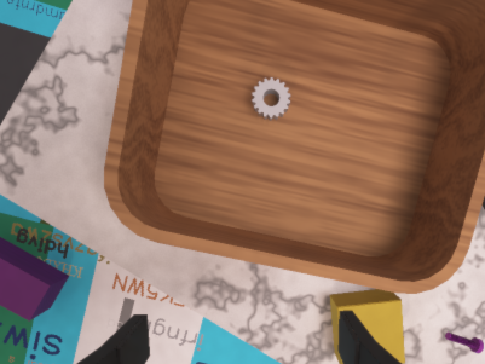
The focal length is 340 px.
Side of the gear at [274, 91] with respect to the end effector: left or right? right
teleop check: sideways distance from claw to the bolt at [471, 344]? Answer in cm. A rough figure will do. right: 17 centimetres
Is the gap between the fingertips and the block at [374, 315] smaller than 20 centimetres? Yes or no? yes
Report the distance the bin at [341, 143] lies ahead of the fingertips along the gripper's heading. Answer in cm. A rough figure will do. roughly 11 centimetres
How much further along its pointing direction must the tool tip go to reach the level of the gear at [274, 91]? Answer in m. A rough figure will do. roughly 0.10 metres
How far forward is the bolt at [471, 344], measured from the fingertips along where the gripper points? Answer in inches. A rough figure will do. roughly 4 inches
